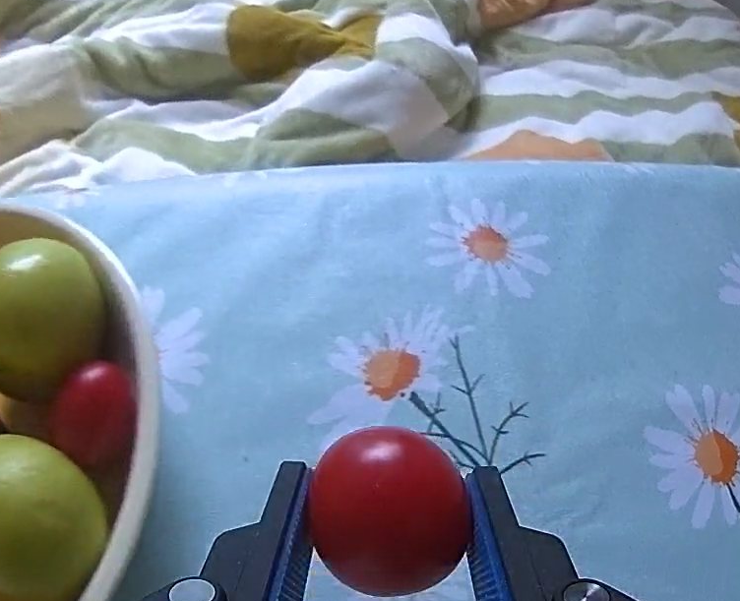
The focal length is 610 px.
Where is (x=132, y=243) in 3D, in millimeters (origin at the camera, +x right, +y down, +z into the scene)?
(-104, -26, 252)

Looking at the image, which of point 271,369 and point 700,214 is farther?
point 700,214

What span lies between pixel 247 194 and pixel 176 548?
158 mm

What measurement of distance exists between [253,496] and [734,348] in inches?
8.24

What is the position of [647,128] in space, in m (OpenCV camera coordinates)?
(0.279, -0.177, 0.552)

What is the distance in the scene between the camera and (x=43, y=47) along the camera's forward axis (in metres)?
0.57

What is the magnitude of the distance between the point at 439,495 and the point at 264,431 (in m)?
0.11

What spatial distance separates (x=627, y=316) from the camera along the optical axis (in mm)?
241

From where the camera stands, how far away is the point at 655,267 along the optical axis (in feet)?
0.84

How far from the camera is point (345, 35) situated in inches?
24.36

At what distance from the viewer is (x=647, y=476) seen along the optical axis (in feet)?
0.66

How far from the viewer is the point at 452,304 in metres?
0.24

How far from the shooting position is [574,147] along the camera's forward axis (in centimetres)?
53.2

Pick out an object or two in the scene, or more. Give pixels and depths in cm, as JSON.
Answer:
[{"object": "small red fruit", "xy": [390, 510], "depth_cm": 10.1}, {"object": "cream bowl", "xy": [139, 356], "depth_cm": 17.9}, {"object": "daisy tablecloth", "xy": [591, 336], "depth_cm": 23.4}]

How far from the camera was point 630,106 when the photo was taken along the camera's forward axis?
0.60 metres

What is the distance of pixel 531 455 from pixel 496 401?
2.4 centimetres

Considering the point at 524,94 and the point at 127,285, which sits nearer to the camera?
the point at 127,285

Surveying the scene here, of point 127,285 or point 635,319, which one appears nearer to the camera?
point 127,285
